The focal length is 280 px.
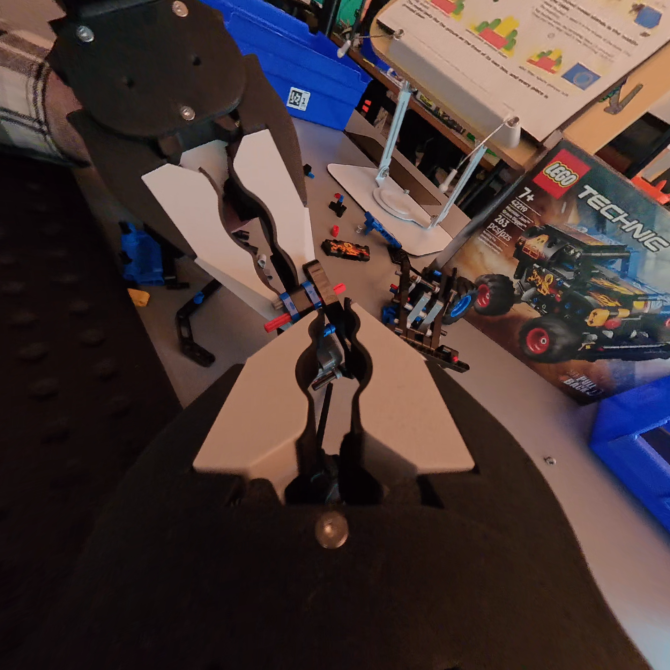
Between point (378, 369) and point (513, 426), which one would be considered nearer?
point (378, 369)

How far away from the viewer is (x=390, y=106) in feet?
6.699

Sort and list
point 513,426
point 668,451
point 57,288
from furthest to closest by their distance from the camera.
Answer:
point 668,451
point 513,426
point 57,288

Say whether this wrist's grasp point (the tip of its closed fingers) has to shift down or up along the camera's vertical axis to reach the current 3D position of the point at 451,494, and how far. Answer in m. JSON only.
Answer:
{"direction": "down", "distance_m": 0.048}

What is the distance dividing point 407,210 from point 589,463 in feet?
1.376

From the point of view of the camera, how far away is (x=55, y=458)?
122 millimetres

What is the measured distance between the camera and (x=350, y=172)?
49.3 cm

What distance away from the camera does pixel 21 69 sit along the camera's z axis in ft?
0.546

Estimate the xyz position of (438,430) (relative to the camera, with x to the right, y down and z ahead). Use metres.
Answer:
(0.027, 0.024, 0.072)

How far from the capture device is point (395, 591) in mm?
43

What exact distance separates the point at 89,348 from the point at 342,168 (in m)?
0.473

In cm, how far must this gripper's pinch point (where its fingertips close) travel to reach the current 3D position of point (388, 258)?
26.0

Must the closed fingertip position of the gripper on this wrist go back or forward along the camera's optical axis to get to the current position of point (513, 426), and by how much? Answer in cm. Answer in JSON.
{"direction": "forward", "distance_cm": 13.9}

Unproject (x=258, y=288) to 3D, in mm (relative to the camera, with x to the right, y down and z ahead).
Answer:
(-39, -23, 142)

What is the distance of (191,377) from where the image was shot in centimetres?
18.5

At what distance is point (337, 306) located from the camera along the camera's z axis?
5.67 inches

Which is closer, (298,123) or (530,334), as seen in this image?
(530,334)

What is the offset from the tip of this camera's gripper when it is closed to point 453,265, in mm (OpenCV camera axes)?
(143, -69, 187)

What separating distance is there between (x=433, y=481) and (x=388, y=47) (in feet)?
1.699

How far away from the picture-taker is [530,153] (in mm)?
313

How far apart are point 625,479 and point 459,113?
1.484 feet

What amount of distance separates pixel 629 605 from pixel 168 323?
0.419 m

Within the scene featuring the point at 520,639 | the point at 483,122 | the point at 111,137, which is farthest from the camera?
the point at 483,122

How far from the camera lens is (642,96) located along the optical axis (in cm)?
30.0

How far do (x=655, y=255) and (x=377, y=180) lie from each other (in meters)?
0.391

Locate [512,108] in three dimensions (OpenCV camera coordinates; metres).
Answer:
(0.199, -0.254, 0.315)
